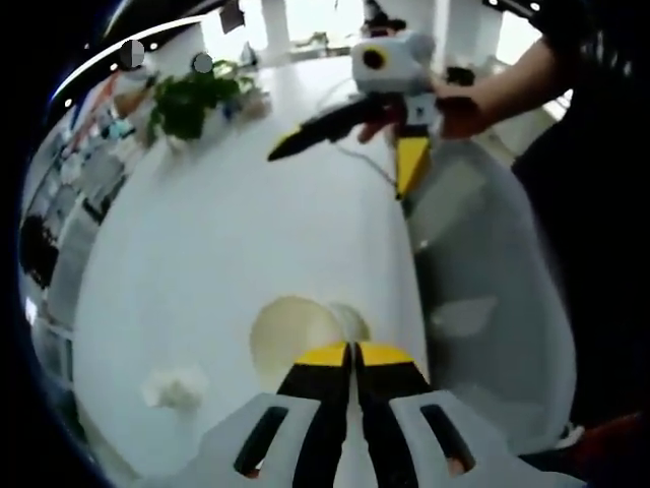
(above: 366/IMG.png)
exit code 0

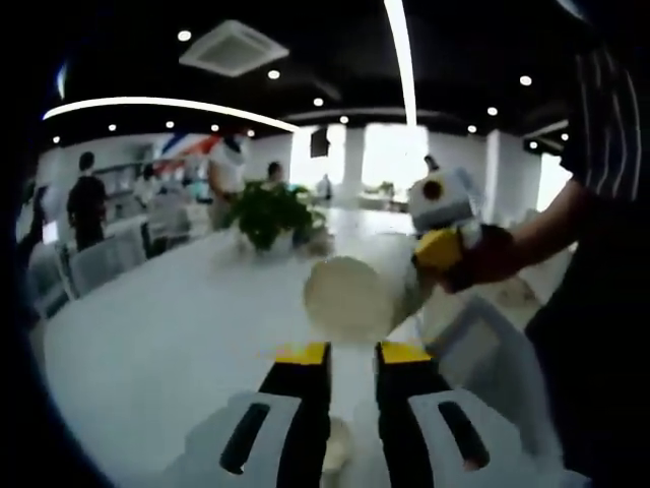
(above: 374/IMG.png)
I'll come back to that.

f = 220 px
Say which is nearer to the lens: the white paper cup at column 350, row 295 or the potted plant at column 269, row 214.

It's the white paper cup.

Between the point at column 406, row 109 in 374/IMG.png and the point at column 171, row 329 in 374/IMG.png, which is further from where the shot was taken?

The point at column 406, row 109 in 374/IMG.png is the farther one.

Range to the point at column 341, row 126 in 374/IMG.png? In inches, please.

About 197.1 inches.

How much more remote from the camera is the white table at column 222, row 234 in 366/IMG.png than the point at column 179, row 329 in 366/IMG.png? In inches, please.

3.7 inches, approximately.

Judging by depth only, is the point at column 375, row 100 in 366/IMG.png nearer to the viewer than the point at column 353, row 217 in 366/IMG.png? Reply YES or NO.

YES

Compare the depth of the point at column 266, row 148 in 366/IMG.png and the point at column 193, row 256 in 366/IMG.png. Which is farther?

Probably the point at column 266, row 148 in 366/IMG.png.

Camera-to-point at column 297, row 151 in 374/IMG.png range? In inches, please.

Its depth is about 213.6 inches.

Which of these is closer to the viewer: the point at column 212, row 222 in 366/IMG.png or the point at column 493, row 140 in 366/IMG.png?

The point at column 212, row 222 in 366/IMG.png sits closer.

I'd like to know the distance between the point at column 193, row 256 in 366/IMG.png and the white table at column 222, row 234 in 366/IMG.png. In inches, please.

Roughly 3.0 inches in a straight line.

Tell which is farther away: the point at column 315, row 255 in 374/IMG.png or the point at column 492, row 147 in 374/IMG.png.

It's the point at column 492, row 147 in 374/IMG.png.

